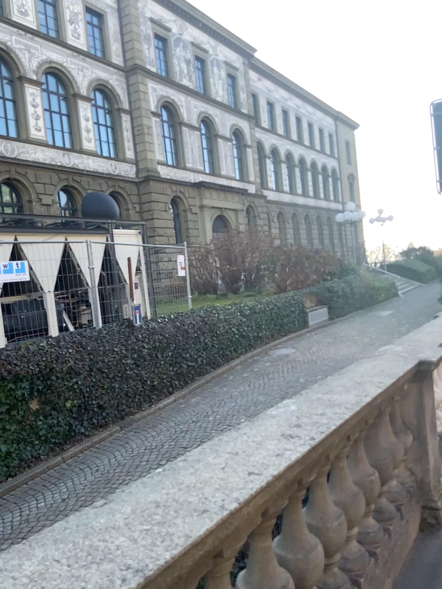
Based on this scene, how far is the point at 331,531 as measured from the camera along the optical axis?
1919mm

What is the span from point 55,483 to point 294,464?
0.66 meters

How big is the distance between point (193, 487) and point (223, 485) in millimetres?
75

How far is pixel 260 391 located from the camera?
7.38 ft

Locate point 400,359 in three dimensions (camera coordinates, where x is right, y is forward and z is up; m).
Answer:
(1.04, 2.79, -0.41)

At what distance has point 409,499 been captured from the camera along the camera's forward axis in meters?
2.98

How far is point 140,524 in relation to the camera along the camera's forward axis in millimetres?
1014

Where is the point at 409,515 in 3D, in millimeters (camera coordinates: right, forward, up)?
(1084, 2762, -1299)

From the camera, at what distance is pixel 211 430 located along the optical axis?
1.66 meters

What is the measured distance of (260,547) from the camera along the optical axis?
155 cm

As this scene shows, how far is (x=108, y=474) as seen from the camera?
4.29 ft

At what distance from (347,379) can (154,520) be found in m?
1.52

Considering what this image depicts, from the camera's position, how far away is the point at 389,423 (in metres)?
2.72

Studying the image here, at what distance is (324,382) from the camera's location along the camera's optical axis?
7.64ft

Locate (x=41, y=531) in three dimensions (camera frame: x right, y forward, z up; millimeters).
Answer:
(-370, 1002, -505)
